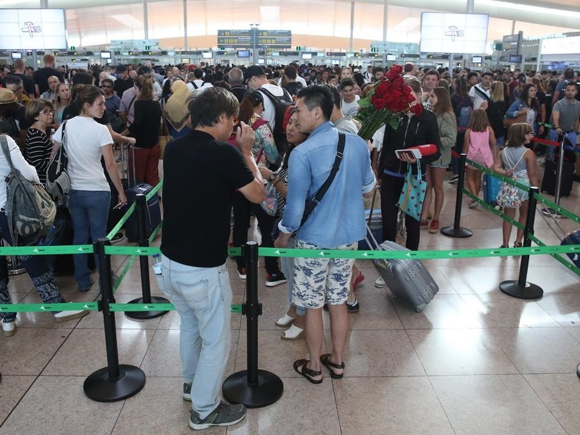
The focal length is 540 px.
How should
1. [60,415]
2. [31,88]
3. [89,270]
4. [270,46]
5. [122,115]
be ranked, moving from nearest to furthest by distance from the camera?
[60,415] → [89,270] → [122,115] → [31,88] → [270,46]

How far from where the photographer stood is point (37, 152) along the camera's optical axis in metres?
4.59

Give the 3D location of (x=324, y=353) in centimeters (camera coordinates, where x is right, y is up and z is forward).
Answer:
(25, -96, 382)

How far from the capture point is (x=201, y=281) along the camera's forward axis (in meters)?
2.65

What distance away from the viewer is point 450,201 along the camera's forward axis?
8155 mm

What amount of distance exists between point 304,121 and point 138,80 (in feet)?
19.1

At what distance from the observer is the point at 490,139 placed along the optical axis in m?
6.95

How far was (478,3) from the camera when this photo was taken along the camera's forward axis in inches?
1983

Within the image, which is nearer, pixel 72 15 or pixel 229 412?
pixel 229 412

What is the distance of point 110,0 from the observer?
47982 millimetres

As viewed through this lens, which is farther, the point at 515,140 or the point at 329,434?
the point at 515,140

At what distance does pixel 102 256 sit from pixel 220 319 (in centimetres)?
83

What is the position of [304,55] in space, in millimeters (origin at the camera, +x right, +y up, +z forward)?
(761, 8682, 28868)

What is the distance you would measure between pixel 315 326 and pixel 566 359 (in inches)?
73.3

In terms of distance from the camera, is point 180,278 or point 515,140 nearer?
point 180,278

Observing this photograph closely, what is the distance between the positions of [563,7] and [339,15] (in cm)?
2229

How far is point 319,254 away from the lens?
308 cm

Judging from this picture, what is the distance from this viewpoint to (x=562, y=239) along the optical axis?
612cm

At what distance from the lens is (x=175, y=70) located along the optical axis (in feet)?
46.1

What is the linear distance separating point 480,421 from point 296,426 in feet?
3.49

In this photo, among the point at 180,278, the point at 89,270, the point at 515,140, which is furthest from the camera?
the point at 515,140

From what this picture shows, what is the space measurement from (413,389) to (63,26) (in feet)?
53.8

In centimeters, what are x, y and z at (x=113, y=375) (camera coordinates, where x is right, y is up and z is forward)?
(-111, -100, 338)
